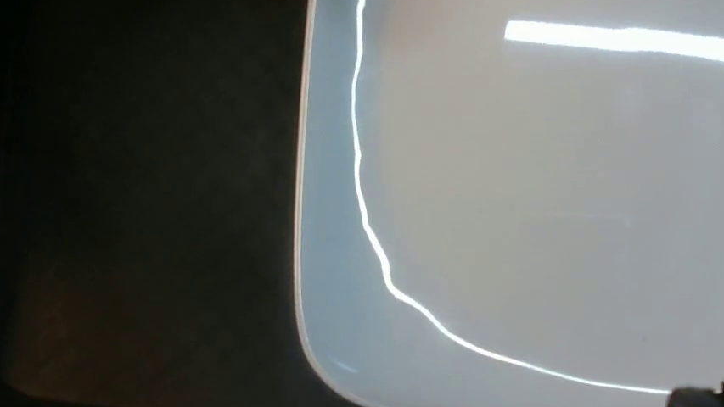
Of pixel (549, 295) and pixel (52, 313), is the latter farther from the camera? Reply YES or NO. YES
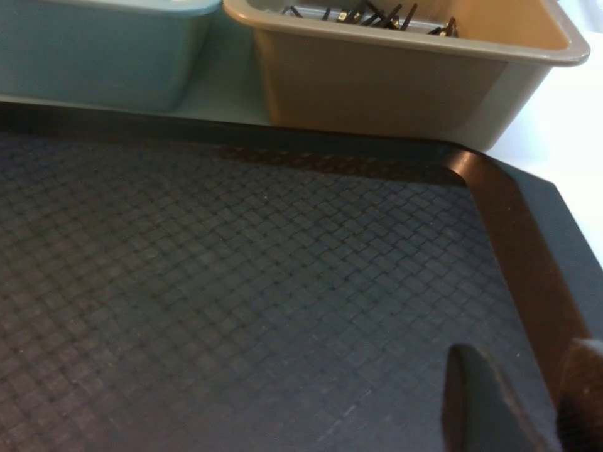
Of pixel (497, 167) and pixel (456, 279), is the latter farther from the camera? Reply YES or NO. NO
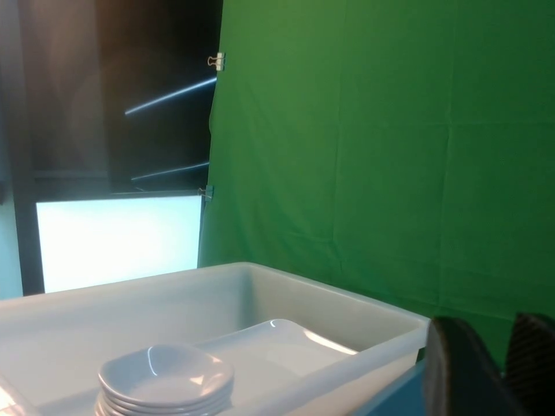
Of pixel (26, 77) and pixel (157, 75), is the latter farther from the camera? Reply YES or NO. YES
